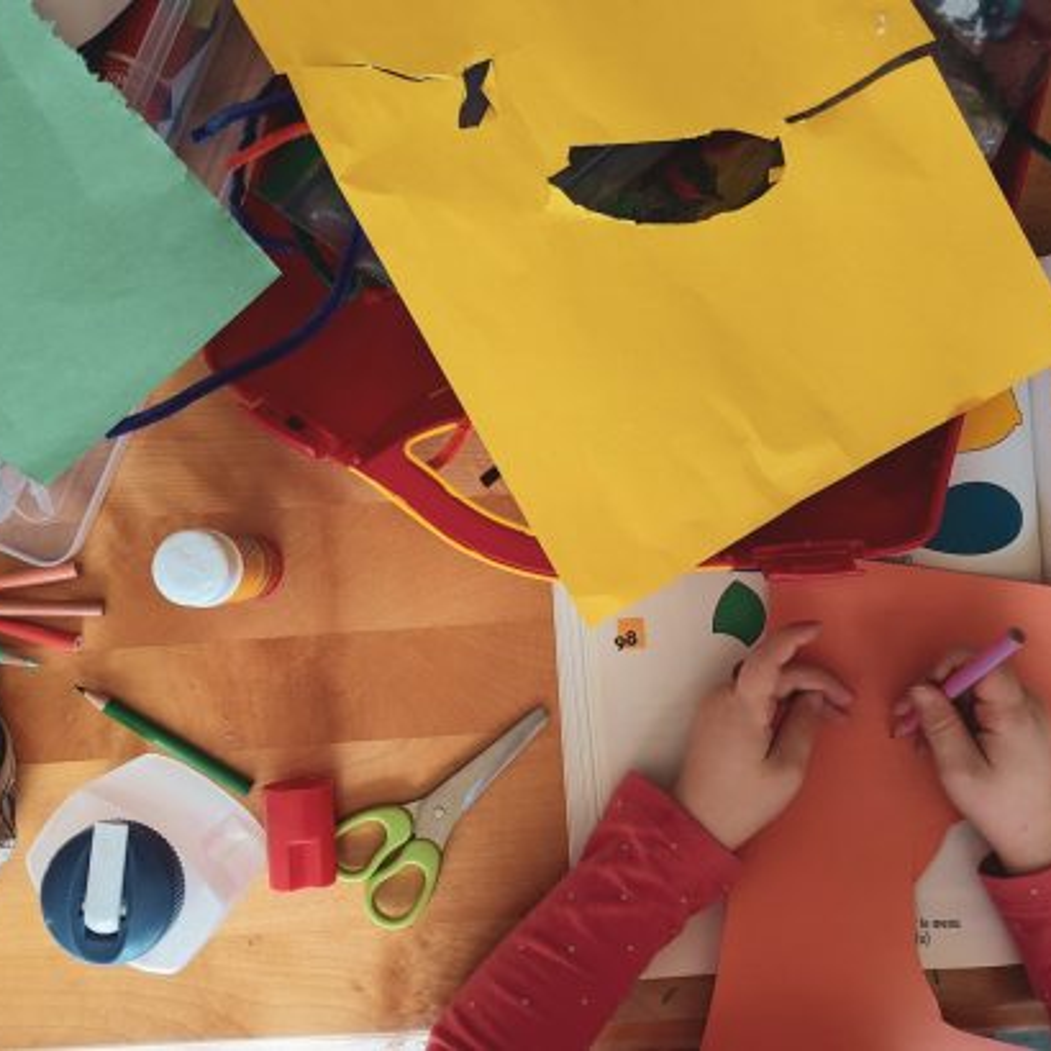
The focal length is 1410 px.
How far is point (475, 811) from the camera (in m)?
0.690
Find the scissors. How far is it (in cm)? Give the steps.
Pixel: (429, 824)
Opposite edges: (367, 913), (539, 708)
Span in pixels = sqrt((539 - 367)^2 + (913 - 708)^2) = 268 px
Real span: about 13.0 cm
Depth = focal length * real span / span in pixels = 1410 * 13.0 / 268 = 68.4 cm
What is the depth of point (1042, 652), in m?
0.686
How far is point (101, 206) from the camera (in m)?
0.488
